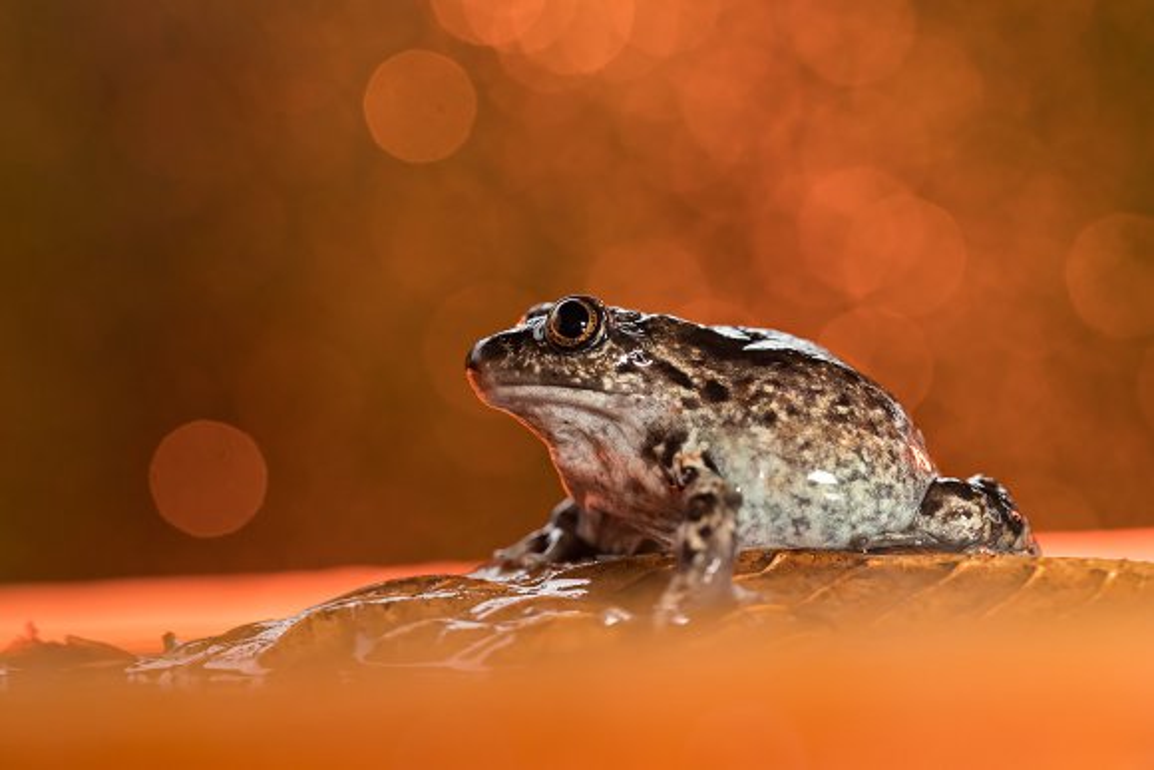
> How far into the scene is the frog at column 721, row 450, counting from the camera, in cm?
It's 17.9 centimeters away.
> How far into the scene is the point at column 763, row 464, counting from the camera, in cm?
It's 18.0 centimeters away.
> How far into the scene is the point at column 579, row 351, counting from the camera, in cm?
It's 18.2 centimeters away.
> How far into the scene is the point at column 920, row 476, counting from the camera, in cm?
It's 18.8 centimeters away.
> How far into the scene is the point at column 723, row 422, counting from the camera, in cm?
It's 18.0 centimeters away.
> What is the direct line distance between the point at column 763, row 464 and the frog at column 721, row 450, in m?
I get 0.004 meters.
